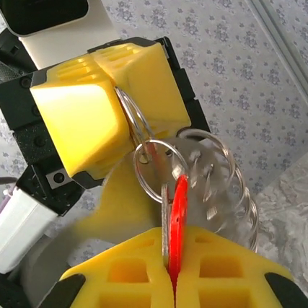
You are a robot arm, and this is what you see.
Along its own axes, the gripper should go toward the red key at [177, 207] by 0 cm to the right and 2 cm up.
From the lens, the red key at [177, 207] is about 8 cm away.
